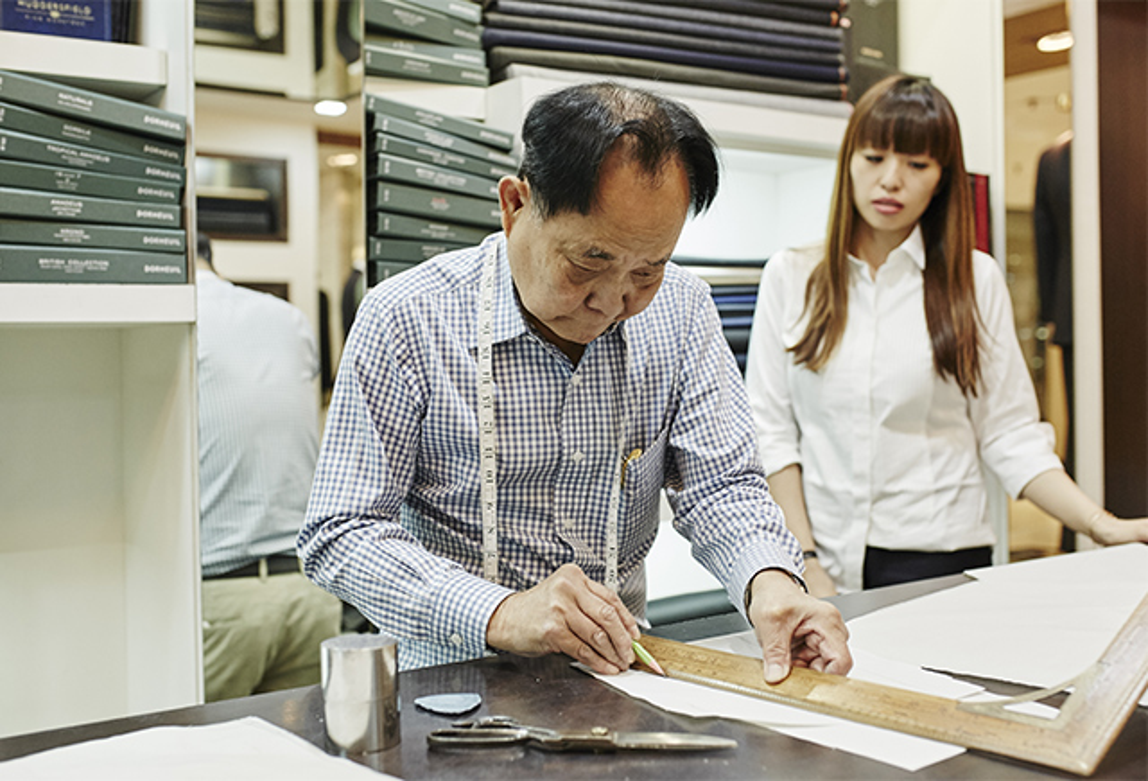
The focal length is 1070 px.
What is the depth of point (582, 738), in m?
1.011
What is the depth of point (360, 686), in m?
1.002
